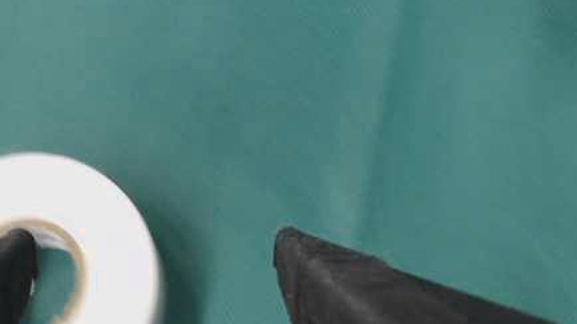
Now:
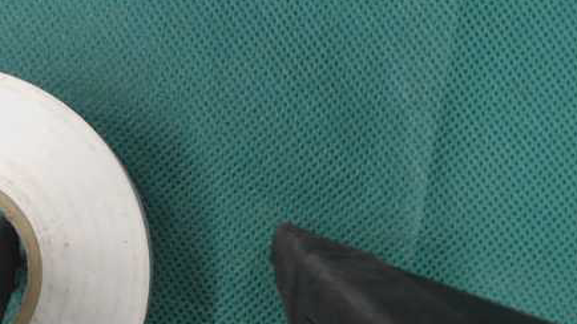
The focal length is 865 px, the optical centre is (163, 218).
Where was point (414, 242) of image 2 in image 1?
hidden
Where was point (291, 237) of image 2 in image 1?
on the gripper
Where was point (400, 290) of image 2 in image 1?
on the gripper
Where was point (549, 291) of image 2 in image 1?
hidden
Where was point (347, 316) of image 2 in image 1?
on the gripper
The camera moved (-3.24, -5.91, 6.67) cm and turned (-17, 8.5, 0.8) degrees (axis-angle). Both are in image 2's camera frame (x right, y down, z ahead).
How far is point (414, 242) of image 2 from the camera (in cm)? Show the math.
In image 1: hidden, so can't triangulate
Depth ≈ 16.8 cm
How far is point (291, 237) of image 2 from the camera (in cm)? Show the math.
In image 1: it moves with the camera, so can't triangulate
Depth ≈ 14.9 cm
